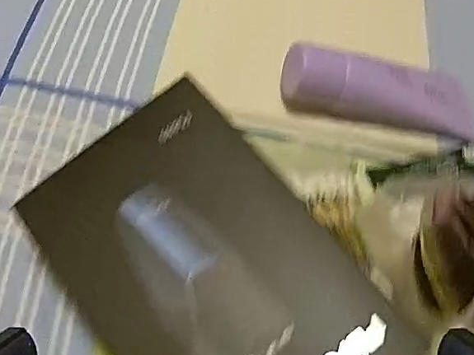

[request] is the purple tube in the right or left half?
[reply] right
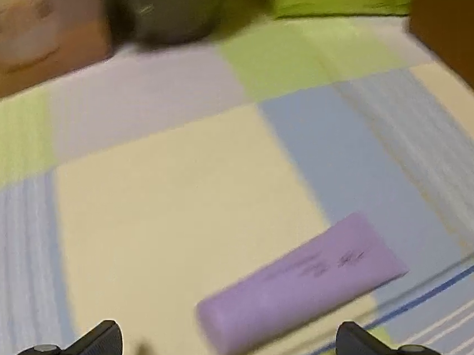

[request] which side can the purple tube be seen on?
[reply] right
